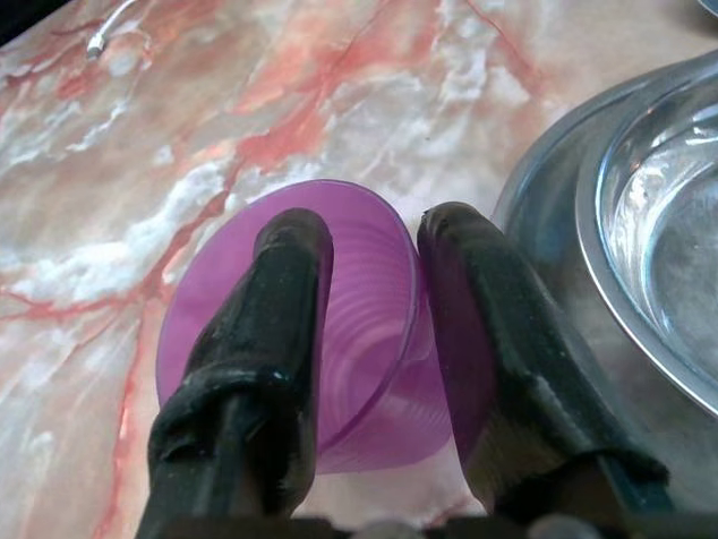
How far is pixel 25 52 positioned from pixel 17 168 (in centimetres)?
24.3

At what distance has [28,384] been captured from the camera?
0.773ft

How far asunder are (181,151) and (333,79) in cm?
11.4

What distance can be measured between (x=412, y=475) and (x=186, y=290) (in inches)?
3.73

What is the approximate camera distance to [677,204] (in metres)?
0.166

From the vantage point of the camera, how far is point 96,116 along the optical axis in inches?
14.96

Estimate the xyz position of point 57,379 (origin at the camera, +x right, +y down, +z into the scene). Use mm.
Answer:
(-154, 56, 232)

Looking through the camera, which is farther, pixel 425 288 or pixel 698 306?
pixel 698 306

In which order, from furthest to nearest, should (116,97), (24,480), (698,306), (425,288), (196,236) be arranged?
(116,97)
(196,236)
(24,480)
(698,306)
(425,288)

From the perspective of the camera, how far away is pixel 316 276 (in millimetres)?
71

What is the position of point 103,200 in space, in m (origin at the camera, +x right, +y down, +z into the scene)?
(-0.173, -0.046, 0.309)

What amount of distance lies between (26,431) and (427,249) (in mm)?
226

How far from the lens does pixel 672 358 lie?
108mm

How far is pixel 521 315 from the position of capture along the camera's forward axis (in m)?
0.063

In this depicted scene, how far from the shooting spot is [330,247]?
0.297 feet

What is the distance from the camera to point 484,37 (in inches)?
10.94

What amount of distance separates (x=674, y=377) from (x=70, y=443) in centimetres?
23.4

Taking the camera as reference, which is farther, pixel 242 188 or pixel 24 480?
pixel 242 188

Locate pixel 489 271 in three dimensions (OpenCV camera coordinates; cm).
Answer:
(2.0, 0.0, 7.0)

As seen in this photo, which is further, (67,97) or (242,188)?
(67,97)

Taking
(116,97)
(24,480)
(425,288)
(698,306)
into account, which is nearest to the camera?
(425,288)

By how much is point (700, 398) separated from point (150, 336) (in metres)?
0.222

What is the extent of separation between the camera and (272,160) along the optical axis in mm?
276
